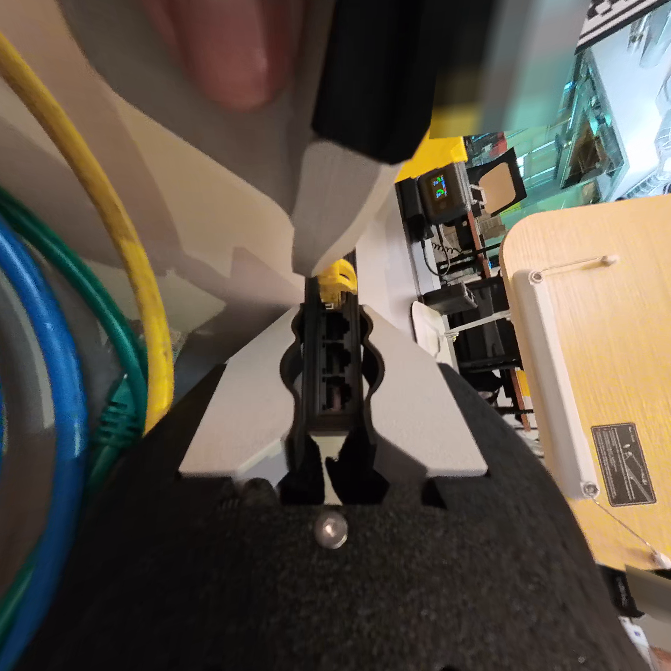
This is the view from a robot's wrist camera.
> Depth of the spot at pixel [494, 388] from the viewer?
approximately 216.0 cm
> which one closer to camera, the spot at pixel [384, 434] or the spot at pixel [312, 282]?
the spot at pixel [384, 434]
> camera to the spot at pixel [633, 47] distance pls
approximately 367.2 cm
> What is the depth value of the spot at pixel [651, 245]?
approximately 28.6 cm
> Work out which of the spot at pixel [446, 238] and the spot at pixel [561, 372] is closer to the camera.
the spot at pixel [561, 372]
> What is the direct line distance between the spot at pixel [633, 47] and the spot at pixel [312, 282]?
approximately 645.1 cm
